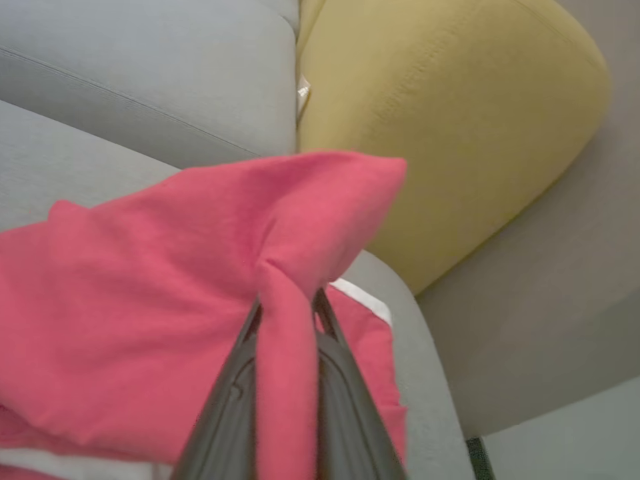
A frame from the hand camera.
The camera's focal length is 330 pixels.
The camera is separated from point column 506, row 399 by 54.2 cm.
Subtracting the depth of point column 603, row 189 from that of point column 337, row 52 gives 19.8 cm.
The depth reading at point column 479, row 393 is 54.5 cm.
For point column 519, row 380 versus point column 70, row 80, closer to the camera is point column 70, row 80.
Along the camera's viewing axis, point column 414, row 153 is 46.1 cm out.
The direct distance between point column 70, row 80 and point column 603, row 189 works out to 71.9 cm.
